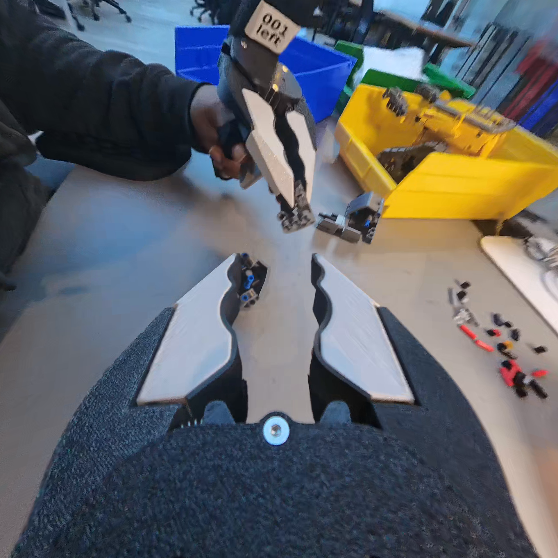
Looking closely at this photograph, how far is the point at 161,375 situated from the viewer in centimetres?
6.7

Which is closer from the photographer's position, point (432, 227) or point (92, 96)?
point (92, 96)

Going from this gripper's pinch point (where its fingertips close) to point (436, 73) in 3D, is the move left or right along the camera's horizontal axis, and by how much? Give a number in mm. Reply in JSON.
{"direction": "right", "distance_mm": 417}

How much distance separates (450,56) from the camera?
4.24 metres

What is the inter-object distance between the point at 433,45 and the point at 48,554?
4.53 meters

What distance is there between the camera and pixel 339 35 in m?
3.27

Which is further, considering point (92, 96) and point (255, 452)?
point (92, 96)

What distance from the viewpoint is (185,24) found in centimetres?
332.8

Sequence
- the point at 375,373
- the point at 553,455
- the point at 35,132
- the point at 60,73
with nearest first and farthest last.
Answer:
the point at 375,373 < the point at 553,455 < the point at 60,73 < the point at 35,132

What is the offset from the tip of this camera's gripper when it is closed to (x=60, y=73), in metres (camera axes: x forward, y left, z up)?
(0.089, 0.226, 0.198)

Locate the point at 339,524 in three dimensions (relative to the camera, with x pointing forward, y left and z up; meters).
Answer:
(0.039, -0.010, -0.041)

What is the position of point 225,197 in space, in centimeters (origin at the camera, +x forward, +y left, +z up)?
(30.6, 7.0, 10.6)

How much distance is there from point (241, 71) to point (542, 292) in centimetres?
43.5

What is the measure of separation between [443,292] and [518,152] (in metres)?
0.34

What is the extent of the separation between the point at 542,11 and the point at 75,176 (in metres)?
5.94

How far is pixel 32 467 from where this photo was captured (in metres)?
0.13

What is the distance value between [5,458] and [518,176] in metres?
0.56

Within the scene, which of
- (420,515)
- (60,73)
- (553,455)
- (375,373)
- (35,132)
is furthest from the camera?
(35,132)

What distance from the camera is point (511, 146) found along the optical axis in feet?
1.33

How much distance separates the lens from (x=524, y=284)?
1.016 ft

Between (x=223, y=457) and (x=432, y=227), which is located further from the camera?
(x=432, y=227)

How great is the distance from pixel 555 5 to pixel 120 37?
17.907 ft

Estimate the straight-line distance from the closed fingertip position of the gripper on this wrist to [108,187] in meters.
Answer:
0.25

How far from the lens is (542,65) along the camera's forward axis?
10.600 feet

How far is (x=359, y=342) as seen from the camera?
7.8 cm

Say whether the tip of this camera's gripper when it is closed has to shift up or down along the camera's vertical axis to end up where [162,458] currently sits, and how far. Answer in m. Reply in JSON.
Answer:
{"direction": "down", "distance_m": 0.051}

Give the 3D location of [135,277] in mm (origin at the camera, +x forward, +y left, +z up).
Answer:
(215, 132, 1)
